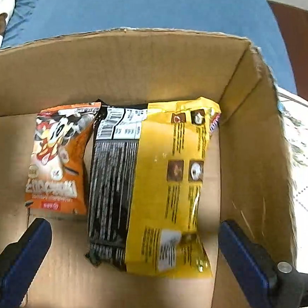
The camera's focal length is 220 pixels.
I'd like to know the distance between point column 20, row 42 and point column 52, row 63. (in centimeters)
The direct distance between point column 20, row 42 and point column 52, row 63 works out to 80.3 cm.
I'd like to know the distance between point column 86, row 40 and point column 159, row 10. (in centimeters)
The direct distance between point column 86, row 40 and point column 159, row 10 works out to 65.9 cm.
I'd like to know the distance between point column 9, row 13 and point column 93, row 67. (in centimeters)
The direct distance between point column 9, row 13 and point column 93, row 67 works out to 105.4 cm.
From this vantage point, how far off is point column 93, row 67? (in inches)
The distance between the lens and point column 93, row 67 is 6.7 in.
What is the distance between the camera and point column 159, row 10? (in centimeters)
The z-distance from the camera to point column 159, row 10 is 64.9 cm.
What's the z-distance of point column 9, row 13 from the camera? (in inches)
In this image, the depth of point column 9, row 13 is roughly 29.0 in.
